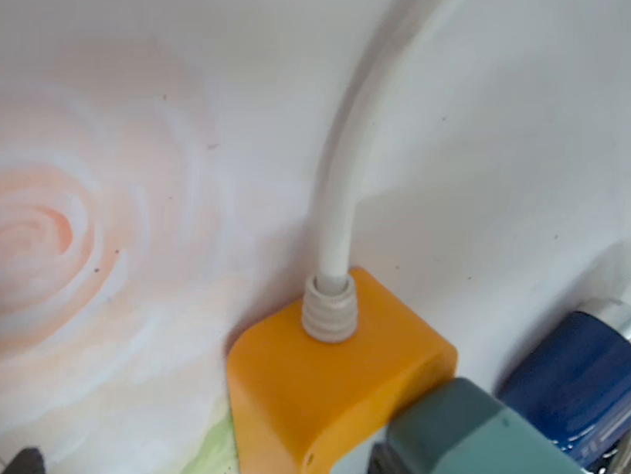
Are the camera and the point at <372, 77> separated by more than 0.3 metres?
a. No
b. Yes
a

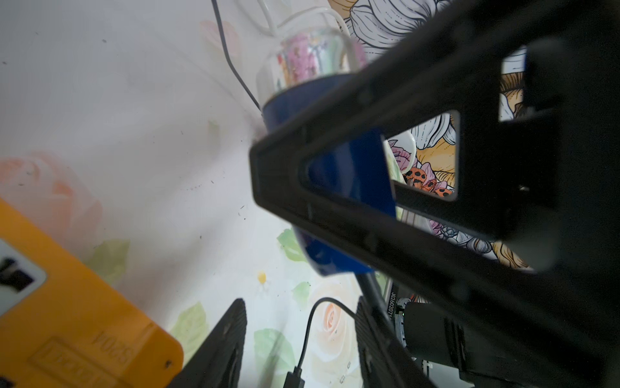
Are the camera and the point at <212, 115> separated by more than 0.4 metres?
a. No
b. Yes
a

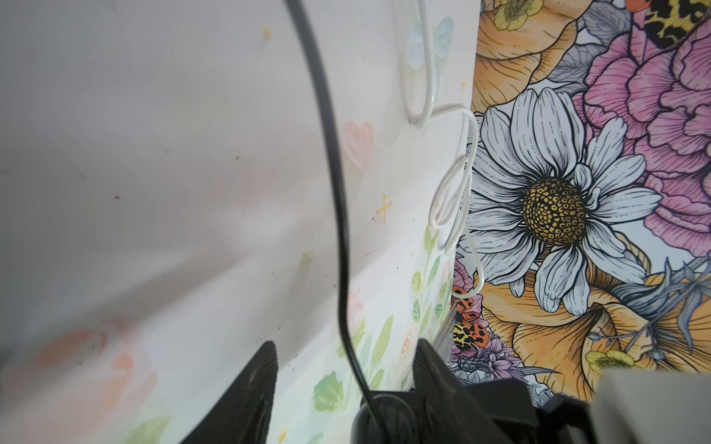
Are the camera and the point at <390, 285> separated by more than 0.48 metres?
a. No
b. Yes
a

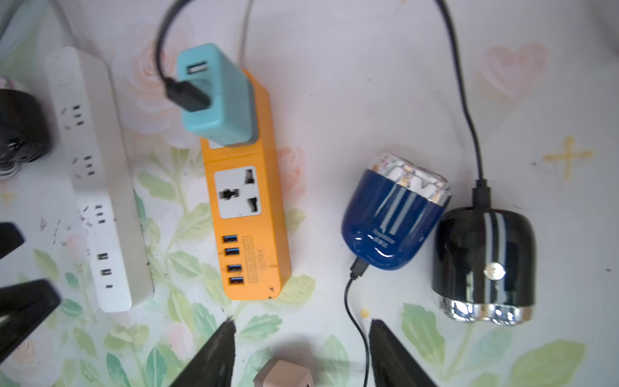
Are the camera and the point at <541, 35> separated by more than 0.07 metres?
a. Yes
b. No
a

